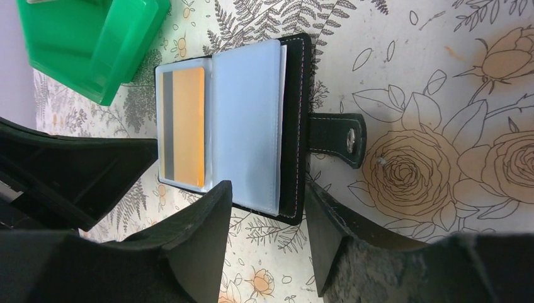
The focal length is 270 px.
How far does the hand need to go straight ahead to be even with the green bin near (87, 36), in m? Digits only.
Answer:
0.190
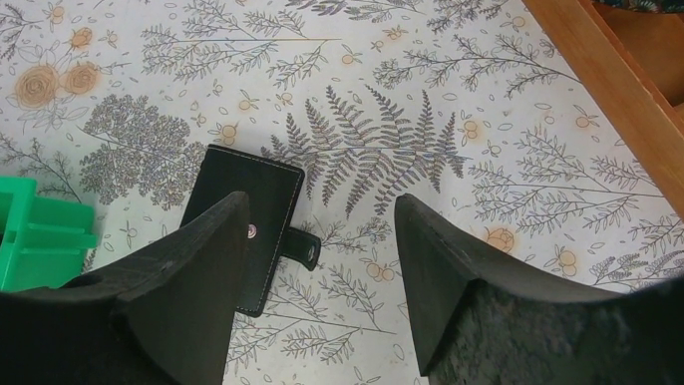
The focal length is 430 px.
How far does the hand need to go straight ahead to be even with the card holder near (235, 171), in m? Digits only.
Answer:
0.104
